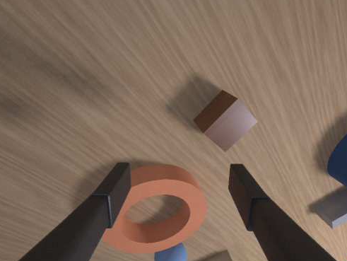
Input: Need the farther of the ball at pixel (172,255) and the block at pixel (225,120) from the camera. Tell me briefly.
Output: the ball
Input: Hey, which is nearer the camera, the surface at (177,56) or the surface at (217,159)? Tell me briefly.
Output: Going with the surface at (177,56).
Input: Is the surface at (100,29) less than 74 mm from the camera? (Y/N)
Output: N.
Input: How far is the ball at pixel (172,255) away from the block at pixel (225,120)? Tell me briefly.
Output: They're about 182 mm apart.
